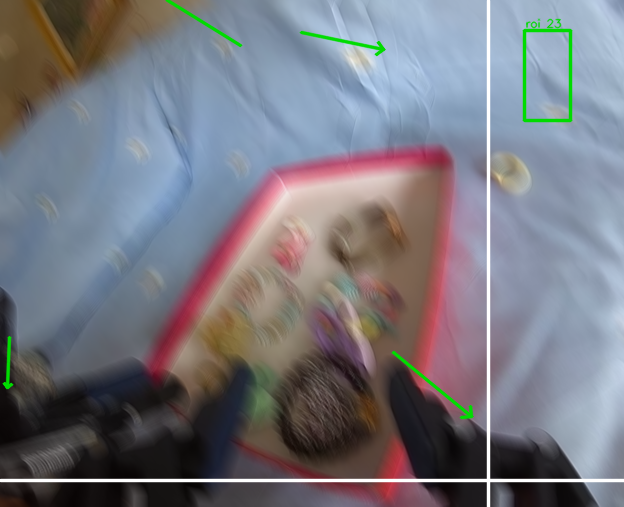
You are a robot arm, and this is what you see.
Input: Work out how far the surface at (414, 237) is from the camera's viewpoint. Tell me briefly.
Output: Approximately 9.2 in.
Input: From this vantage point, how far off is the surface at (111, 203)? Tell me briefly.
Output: The surface at (111, 203) sits about 24.8 in away.
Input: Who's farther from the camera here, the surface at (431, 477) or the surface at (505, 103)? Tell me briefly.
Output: The surface at (505, 103) is further.
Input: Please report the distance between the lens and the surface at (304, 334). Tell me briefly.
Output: The surface at (304, 334) sits about 8.2 in away.
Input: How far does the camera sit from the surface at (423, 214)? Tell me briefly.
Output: Somewhere near 9.8 in.
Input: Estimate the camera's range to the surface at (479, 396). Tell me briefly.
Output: Somewhere near 4.8 in.
